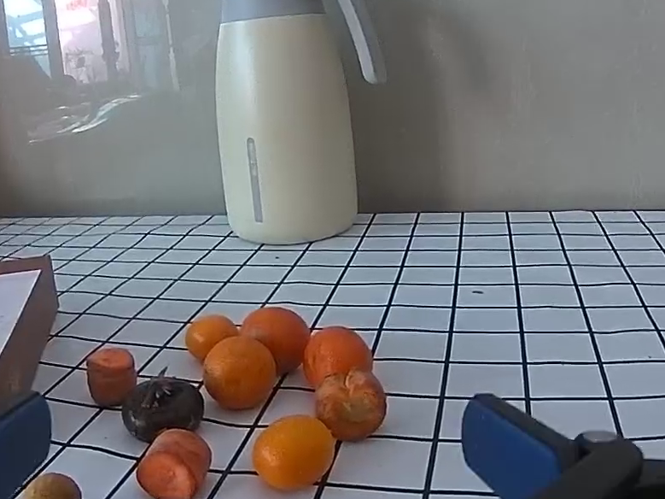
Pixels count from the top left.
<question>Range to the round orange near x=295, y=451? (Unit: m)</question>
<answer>It's about 0.265 metres away.</answer>
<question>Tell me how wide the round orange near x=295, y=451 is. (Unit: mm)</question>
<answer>Something like 36 millimetres.</answer>
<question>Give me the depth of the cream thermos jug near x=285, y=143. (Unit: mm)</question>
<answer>About 578 millimetres.</answer>
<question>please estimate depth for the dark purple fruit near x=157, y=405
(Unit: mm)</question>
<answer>I'd say 312 millimetres.</answer>
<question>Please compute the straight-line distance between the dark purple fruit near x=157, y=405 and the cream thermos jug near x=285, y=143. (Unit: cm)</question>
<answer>I'd say 32.7 centimetres.</answer>
